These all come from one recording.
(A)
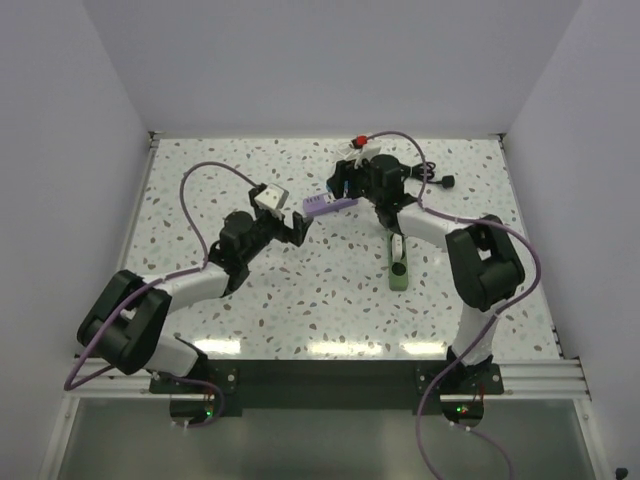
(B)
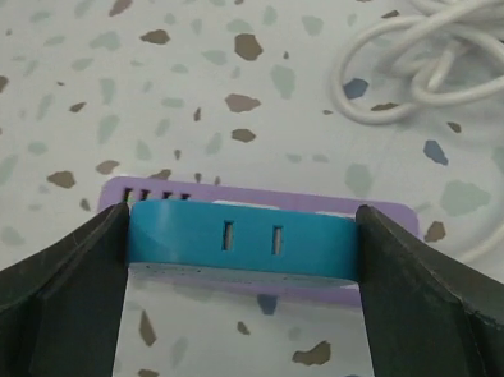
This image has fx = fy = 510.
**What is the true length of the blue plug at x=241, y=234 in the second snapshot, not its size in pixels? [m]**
Approx. 0.060 m.

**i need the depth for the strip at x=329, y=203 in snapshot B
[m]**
Approx. 0.236 m.

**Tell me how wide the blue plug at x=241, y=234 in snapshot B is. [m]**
Approx. 0.016 m.

